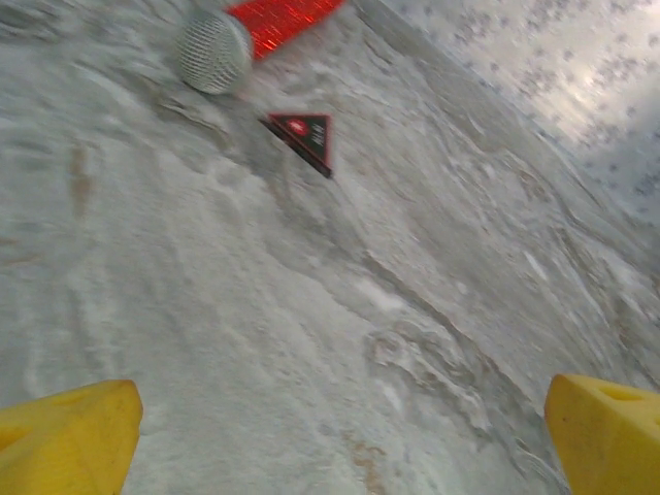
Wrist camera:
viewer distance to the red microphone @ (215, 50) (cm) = 25.0
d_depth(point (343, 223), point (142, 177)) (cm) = 5.9
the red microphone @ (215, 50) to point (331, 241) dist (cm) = 14.2
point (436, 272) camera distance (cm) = 31.1
